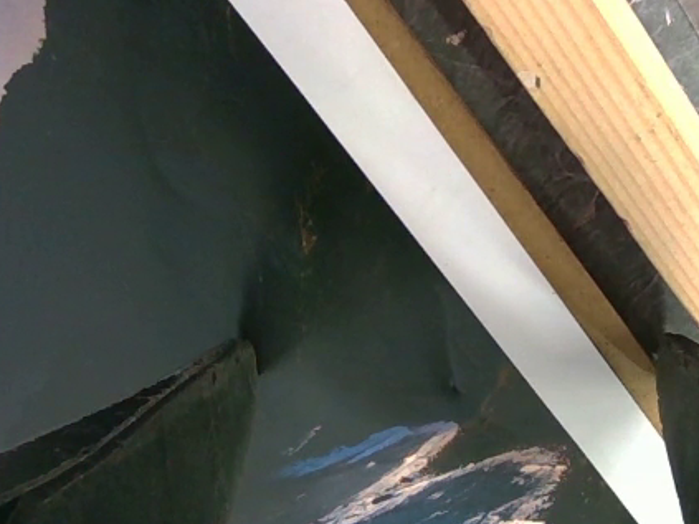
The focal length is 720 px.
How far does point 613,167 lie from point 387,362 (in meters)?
0.061

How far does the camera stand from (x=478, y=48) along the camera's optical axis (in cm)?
12.0

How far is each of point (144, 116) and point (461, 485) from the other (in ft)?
0.339

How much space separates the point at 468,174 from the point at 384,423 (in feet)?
0.200

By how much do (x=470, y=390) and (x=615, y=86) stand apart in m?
0.070

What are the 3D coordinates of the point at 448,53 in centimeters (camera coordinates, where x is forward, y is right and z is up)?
(12.2, 1.7, 3.6)

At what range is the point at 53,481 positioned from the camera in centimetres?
8.3

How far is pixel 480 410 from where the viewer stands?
153 millimetres

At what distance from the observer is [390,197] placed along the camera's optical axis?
0.134 meters

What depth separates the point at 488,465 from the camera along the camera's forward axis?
15.9 centimetres

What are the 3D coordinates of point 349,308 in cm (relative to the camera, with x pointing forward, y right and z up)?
(14.6, 0.1, -0.9)

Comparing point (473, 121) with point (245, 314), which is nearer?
point (473, 121)

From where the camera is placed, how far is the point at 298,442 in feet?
0.537

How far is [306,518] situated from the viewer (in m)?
0.174

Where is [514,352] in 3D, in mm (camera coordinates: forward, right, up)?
(145, 34, -19)

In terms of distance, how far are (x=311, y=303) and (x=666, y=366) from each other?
72 millimetres

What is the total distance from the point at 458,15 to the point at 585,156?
0.034m

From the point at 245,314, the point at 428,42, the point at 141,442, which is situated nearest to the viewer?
the point at 141,442

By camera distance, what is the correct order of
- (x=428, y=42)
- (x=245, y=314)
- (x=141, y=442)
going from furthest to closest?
1. (x=245, y=314)
2. (x=428, y=42)
3. (x=141, y=442)

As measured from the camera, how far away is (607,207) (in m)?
0.129

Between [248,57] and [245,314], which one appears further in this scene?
[245,314]

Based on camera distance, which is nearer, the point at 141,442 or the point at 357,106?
the point at 141,442

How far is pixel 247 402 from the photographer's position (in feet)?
0.479
